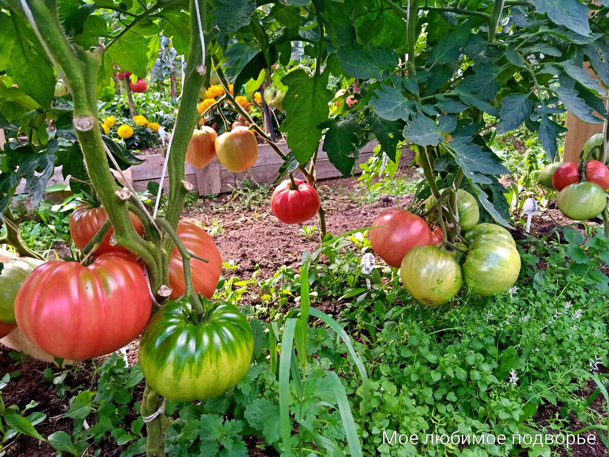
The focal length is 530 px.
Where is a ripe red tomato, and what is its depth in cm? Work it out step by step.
Position in the image: (84, 305)
Endpoints: (17, 318), (149, 293)
Apparent size = sqrt((149 - 17)**2 + (318 - 293)**2) = 134 px
True size ~ 10.5 cm
Distance from the camera = focal length * true size / apparent size = 530 * 10.5 / 134 = 41.5 cm
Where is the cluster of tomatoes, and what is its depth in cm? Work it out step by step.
Position in the image: (441, 262)
Endpoints: (370, 238), (518, 266)
Apparent size = sqrt((518 - 370)**2 + (266 - 238)**2) = 151 px
True size ~ 18.5 cm
Distance from the camera = focal length * true size / apparent size = 530 * 18.5 / 151 = 64.9 cm
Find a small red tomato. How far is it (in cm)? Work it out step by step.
Position in the image: (295, 201)
Endpoints: (270, 204), (319, 200)
Apparent size = sqrt((319 - 270)**2 + (204 - 200)**2) = 49 px
True size ~ 8.5 cm
Distance from the camera = focal length * true size / apparent size = 530 * 8.5 / 49 = 91.9 cm
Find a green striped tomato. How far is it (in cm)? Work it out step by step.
Position in the image: (195, 351)
Endpoints: (140, 360), (253, 341)
Apparent size = sqrt((253 - 140)**2 + (360 - 341)**2) = 115 px
True size ~ 9.2 cm
Distance from the camera = focal length * true size / apparent size = 530 * 9.2 / 115 = 42.4 cm
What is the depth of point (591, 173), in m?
0.842
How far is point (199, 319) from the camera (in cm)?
43.7
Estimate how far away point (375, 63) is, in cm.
48.9
